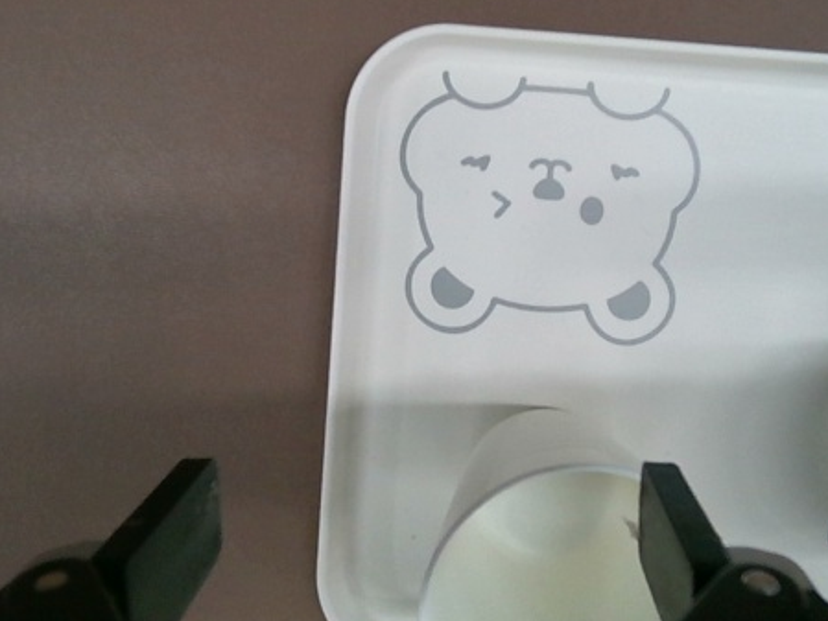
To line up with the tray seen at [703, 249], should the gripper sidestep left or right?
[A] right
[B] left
A
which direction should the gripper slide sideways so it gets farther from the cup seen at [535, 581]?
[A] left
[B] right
A
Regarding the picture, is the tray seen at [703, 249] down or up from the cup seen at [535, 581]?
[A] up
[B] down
A
